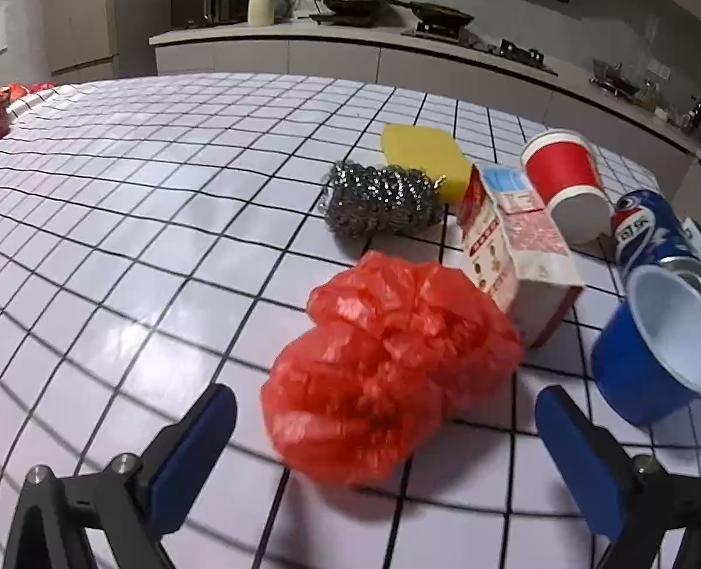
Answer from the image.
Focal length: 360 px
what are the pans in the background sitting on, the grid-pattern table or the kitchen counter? the kitchen counter
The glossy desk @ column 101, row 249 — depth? 20.4 centimeters
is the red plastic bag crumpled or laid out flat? It's crumpled up into a bundle.
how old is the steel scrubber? Can't tell its age from a photo.
